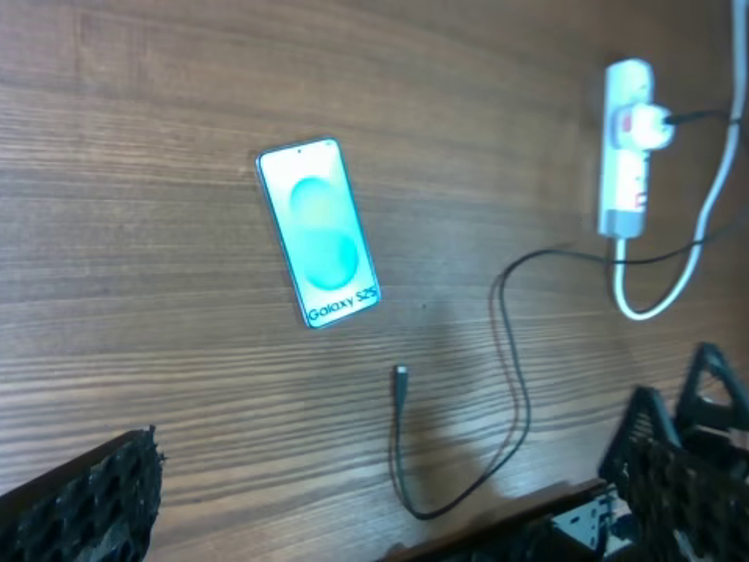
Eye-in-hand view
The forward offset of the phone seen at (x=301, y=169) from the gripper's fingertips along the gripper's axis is 325 mm.
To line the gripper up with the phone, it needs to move 81 mm left.
